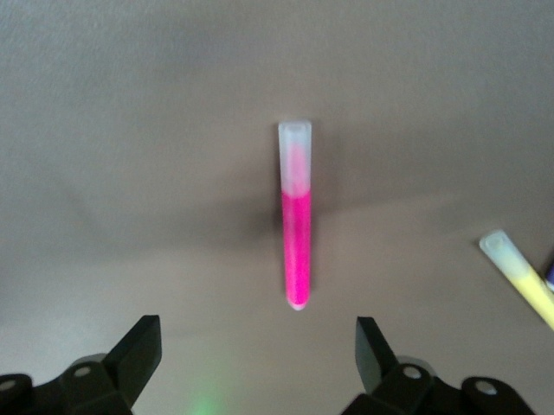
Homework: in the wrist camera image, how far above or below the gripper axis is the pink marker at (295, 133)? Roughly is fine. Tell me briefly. Offset is 10 cm up.
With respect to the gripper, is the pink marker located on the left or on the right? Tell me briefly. For the pink marker, it's right.
